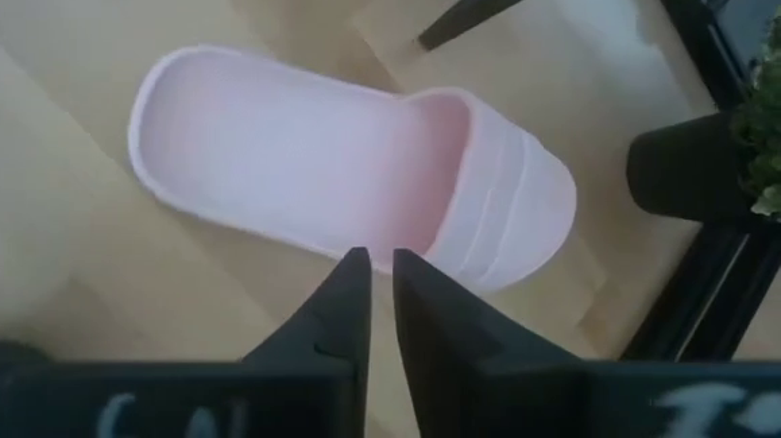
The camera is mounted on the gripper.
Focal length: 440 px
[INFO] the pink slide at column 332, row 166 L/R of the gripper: left
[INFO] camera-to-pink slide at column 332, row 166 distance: 21 centimetres
